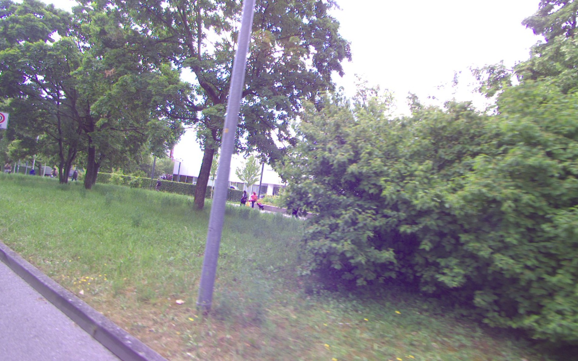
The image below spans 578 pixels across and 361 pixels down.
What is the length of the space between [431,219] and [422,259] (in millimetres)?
883

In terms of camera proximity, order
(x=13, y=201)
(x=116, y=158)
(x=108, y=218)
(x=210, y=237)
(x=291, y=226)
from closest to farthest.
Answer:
(x=210, y=237), (x=108, y=218), (x=13, y=201), (x=291, y=226), (x=116, y=158)

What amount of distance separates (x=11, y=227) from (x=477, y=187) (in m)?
8.00

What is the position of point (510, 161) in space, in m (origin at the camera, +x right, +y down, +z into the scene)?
(2.47, -0.20, 3.58)

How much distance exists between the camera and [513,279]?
3768 millimetres

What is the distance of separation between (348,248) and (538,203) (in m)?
2.31

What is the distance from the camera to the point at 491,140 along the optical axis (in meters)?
4.72

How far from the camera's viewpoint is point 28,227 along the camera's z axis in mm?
6572

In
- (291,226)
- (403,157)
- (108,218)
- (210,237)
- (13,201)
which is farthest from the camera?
(291,226)

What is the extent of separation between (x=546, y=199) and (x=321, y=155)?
3.05 metres

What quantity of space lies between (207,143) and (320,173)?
14.7 ft

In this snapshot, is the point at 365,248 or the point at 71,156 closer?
the point at 365,248

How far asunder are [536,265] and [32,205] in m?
11.2

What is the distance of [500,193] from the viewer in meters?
3.58

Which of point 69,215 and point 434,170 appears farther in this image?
point 69,215

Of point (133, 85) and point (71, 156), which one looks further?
point (71, 156)

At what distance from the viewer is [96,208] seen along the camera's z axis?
401 inches

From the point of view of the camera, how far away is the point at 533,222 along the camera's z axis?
3687 millimetres

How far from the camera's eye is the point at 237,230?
10.1m

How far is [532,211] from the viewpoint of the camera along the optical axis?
4005 millimetres

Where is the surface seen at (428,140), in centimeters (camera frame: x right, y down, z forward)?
(221, -61, 511)

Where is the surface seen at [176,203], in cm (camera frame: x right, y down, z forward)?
(-483, 98, 1424)

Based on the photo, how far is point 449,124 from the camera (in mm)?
4951
